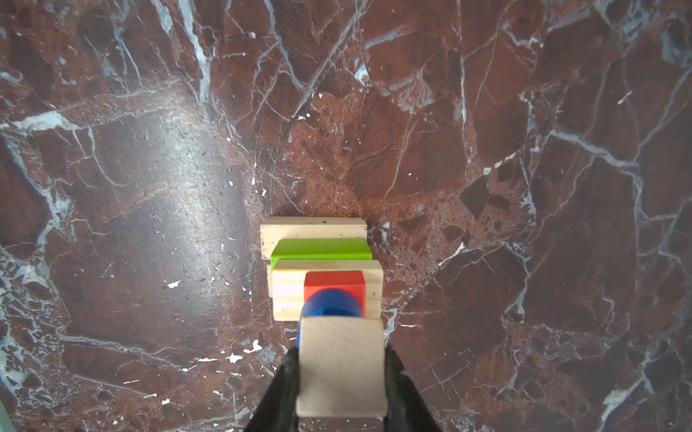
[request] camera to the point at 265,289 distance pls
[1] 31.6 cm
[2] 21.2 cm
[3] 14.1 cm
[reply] [2] 21.2 cm
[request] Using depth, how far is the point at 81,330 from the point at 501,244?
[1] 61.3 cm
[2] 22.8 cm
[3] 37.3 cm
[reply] [3] 37.3 cm
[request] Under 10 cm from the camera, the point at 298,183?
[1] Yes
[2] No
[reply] [2] No
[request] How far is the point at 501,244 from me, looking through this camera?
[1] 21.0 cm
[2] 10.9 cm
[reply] [1] 21.0 cm
